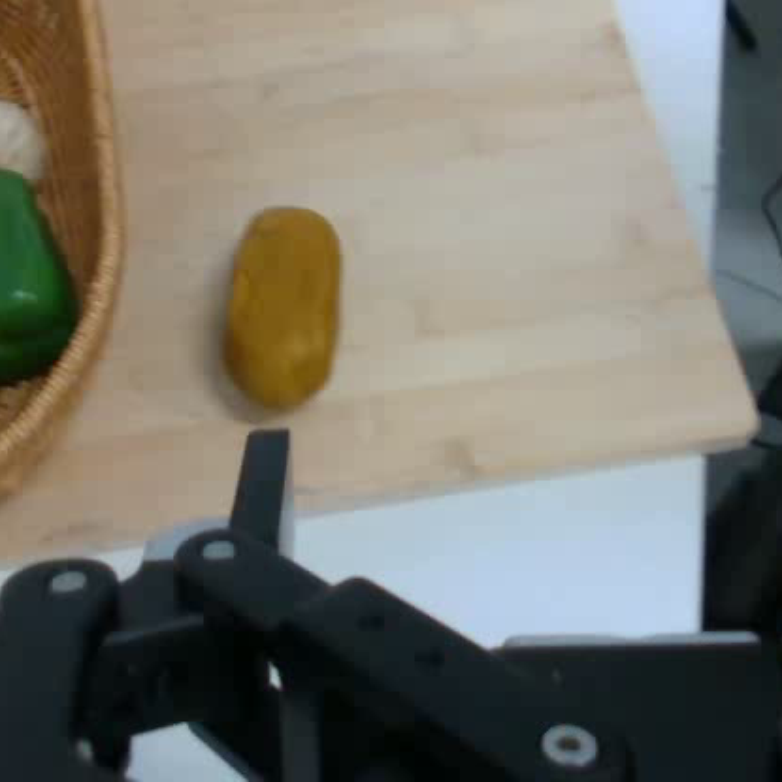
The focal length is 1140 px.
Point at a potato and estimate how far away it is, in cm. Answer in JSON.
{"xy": [281, 334], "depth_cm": 47.2}
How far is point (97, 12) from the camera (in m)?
0.52
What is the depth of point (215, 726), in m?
0.14
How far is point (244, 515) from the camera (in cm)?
15.0
